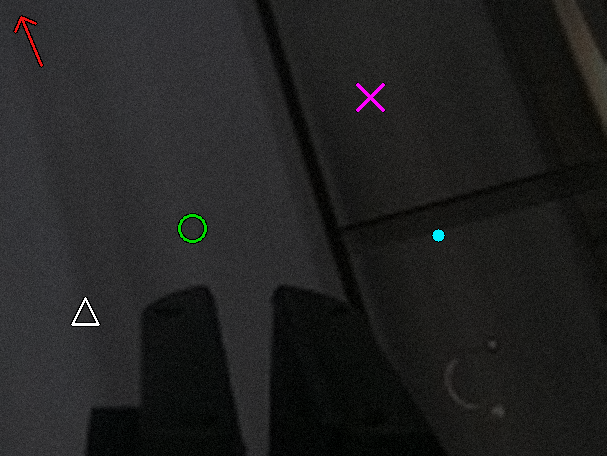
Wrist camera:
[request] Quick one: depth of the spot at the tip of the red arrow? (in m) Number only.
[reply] 0.239
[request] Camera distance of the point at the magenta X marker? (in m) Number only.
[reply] 0.243
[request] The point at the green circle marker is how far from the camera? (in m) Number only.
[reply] 0.227
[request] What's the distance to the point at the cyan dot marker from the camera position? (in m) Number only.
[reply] 0.234
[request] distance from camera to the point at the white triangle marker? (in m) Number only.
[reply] 0.218
